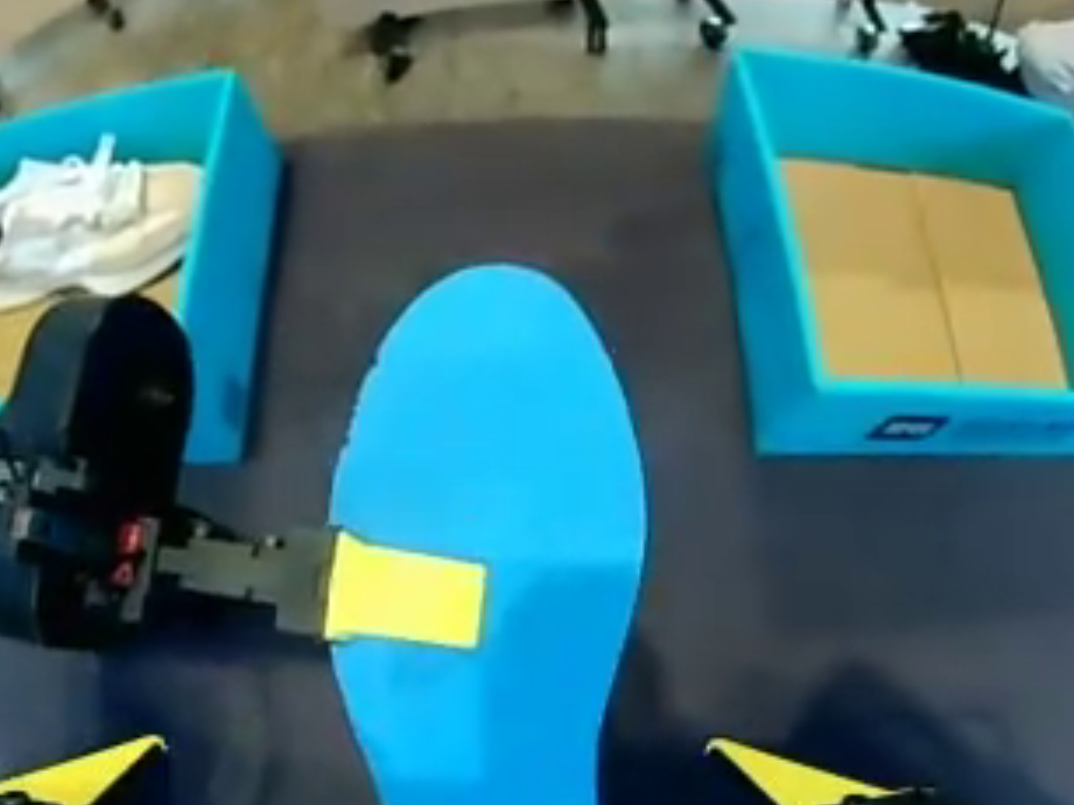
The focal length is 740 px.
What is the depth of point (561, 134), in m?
0.632
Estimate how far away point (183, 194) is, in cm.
58.0
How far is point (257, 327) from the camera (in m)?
0.611
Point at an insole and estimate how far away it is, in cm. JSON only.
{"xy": [495, 439], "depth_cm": 20.5}
